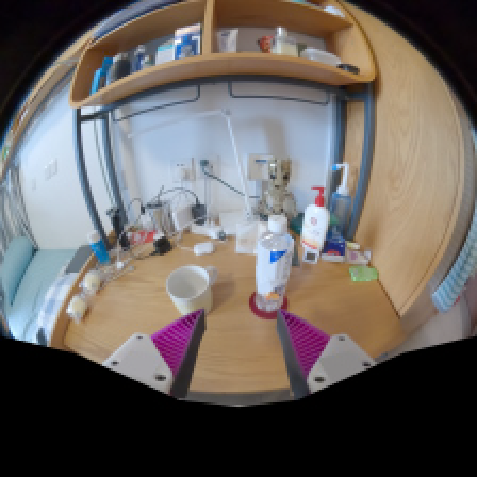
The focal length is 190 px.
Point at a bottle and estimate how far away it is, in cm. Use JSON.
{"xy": [275, 245], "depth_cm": 27.8}
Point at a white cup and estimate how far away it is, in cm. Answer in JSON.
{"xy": [190, 288], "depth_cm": 39.4}
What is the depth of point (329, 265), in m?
0.478
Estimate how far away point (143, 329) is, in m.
0.329
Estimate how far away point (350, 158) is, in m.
0.508
